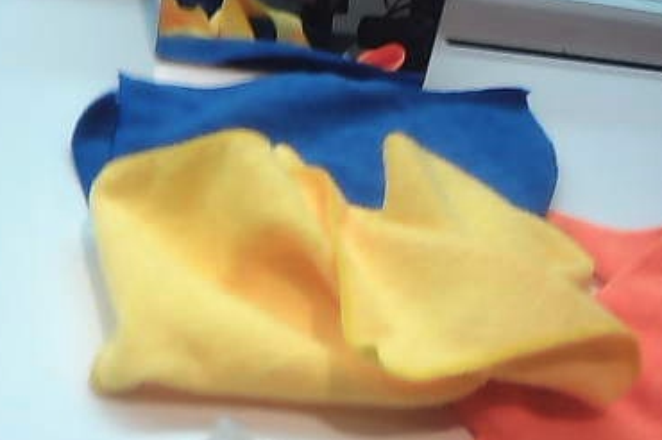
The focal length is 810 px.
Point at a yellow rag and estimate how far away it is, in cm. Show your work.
Pixel: (256, 285)
Edge pixels: (100, 260), (590, 277)
Size in the image = sqrt((590 - 100)^2 + (277 - 260)^2) = 490 px
Real size: about 20.7 cm
Distance from the camera = focal length * real size / size in the image = 810 * 20.7 / 490 = 34.2 cm
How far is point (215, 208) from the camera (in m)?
0.356
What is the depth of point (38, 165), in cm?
42.2
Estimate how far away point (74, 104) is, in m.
0.473
